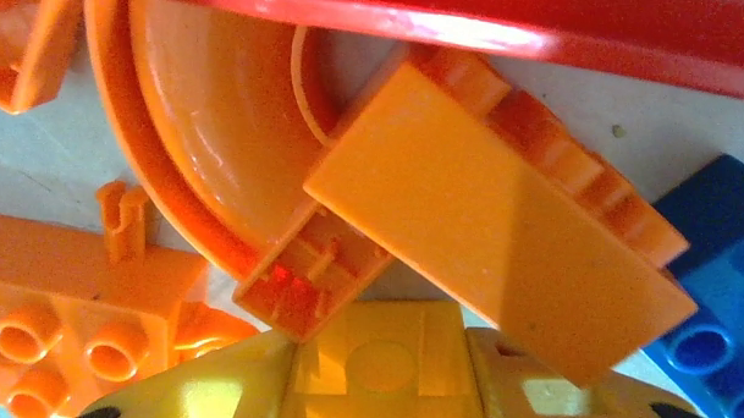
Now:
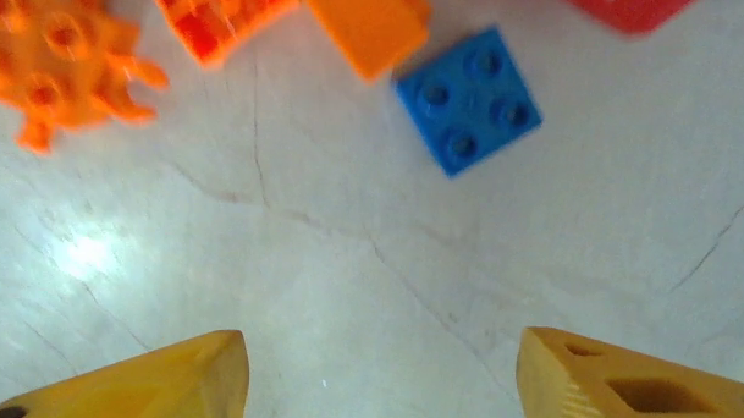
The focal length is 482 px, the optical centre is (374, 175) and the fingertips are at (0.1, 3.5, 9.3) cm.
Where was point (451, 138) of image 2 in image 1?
[736, 399]
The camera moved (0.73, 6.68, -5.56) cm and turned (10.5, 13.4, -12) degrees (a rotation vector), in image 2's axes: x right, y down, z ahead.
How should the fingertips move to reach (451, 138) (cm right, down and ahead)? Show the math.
Same point in image 1: (736, 399)
Lens distortion: small
With the camera's turn undone = (736, 399) rotated by (-10.5, -13.4, 12) degrees = (554, 540)
Disparity in y = 540 - 138 = 402 px
Pixels from centre = 540 - 175 = 365 px
Depth = (focal length · move down - pixels from centre · move ahead) / disparity = (482 · 6.68 - 365 · (-5.56)) / 402 = (3219.76 - (-2029.4)) / 402 = 5249.16 / 402 = 13.1 cm
Right of the camera = (x - centre x) · depth / focal length = (451 - 374) · 13.1 / 482 = 2.1 cm
Down from the camera = (y - centre y) · depth / focal length = (138 - 175) · 13.1 / 482 = -1.0 cm
Offset = (right, down, depth) - fingertips = (2.1, -1.0, 13.1) - (0.1, 3.5, 9.3) = (2.0, -4.5, 3.8) cm
Between the fingers? no
